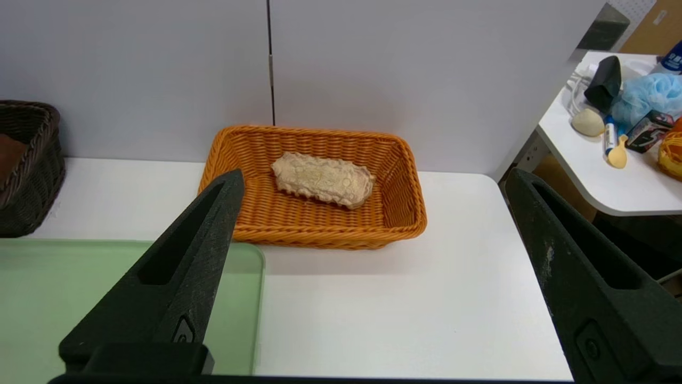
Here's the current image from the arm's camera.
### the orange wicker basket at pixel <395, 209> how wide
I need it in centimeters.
18

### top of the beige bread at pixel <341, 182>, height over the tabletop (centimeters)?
7

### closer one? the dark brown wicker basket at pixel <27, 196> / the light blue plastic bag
dark brown wicker basket

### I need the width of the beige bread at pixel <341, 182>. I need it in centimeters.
6

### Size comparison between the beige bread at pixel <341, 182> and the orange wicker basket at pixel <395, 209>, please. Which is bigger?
orange wicker basket

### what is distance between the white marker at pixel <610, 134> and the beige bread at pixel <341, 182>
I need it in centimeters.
65

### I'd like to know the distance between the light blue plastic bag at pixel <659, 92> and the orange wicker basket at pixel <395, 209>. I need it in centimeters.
67

